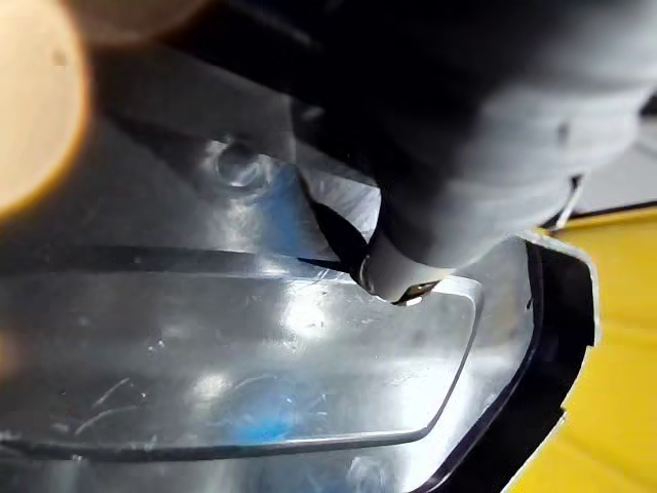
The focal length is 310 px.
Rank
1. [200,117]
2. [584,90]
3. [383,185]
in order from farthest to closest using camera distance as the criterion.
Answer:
[200,117] → [383,185] → [584,90]

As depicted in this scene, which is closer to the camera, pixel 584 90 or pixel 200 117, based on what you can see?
pixel 584 90

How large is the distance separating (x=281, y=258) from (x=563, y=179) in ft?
0.341

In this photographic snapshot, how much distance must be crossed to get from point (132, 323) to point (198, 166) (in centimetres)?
7.3

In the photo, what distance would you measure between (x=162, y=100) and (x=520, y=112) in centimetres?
12.1

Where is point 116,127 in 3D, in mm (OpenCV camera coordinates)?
(-88, -51, 123)

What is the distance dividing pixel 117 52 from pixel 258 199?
0.072m

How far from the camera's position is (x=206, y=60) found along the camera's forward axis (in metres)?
0.116

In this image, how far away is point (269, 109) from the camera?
11.8 cm

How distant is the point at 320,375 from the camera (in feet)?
0.528

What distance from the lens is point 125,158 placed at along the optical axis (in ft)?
0.417

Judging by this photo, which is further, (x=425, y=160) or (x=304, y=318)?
(x=304, y=318)

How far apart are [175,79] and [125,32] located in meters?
0.022

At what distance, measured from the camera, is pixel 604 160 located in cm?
6.9

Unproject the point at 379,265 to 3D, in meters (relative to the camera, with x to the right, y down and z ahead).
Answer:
(0.015, 0.003, 0.106)

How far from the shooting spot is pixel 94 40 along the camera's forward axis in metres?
0.112

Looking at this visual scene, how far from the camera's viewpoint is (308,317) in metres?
0.151

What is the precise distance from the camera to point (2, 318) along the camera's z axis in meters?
0.106

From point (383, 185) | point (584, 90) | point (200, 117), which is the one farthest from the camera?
point (200, 117)

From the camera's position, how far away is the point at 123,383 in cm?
13.0

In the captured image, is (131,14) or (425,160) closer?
(425,160)

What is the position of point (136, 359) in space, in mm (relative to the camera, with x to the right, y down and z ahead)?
(-87, 45, 134)

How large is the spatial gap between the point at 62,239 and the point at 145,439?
3.62 inches
